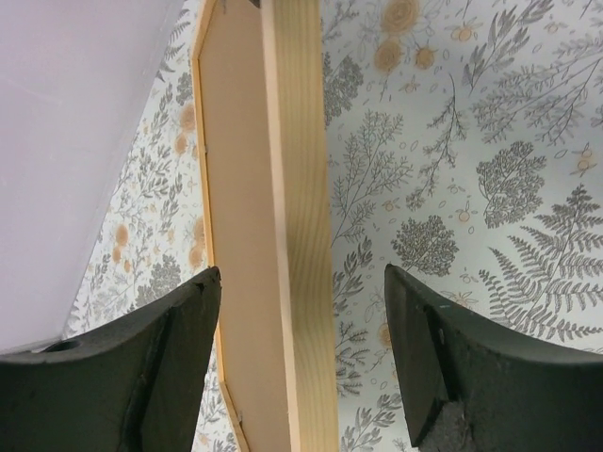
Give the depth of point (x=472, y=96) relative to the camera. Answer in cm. 32.7 centimeters
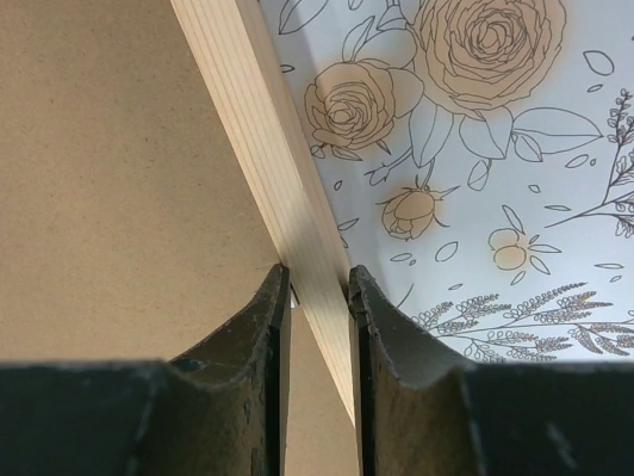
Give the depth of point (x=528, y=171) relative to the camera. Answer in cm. 13.9 centimeters
